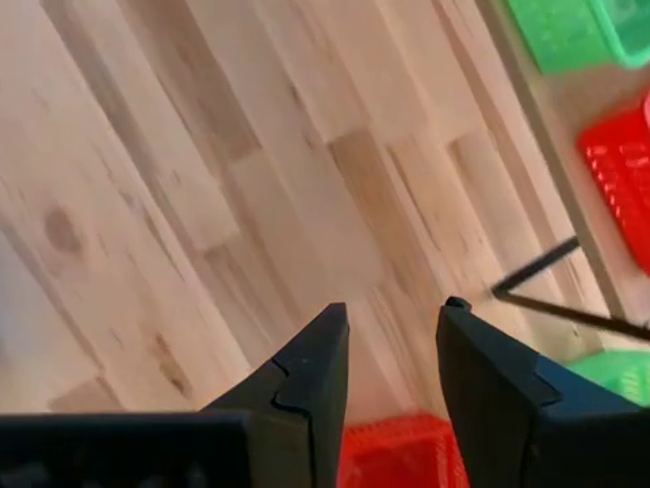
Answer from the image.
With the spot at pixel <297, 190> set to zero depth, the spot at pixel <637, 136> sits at -17 centimeters.
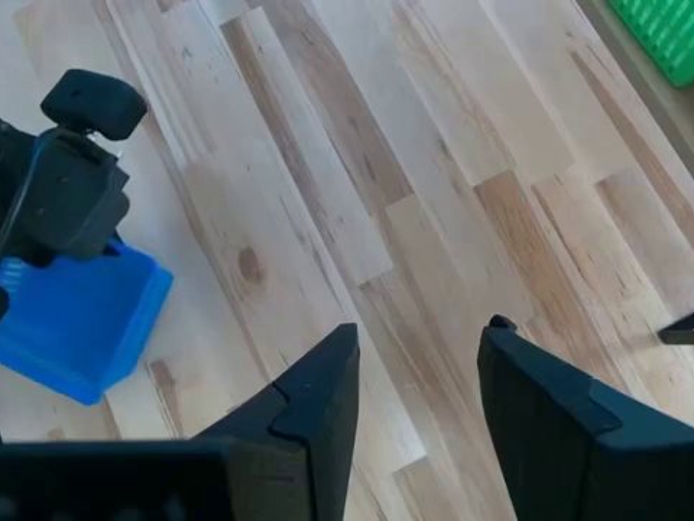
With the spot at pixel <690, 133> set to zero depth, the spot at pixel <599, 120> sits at 16 centimeters.
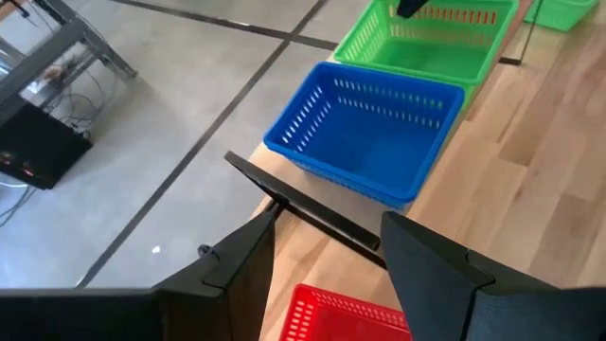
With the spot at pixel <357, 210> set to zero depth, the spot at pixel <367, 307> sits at 5 centimeters.
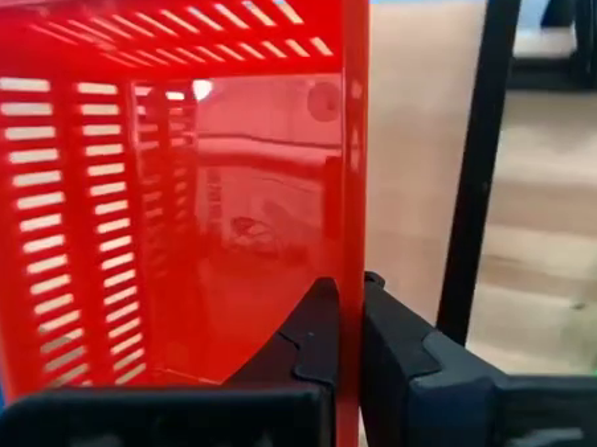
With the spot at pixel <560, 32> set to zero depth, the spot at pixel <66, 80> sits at -14 centimeters.
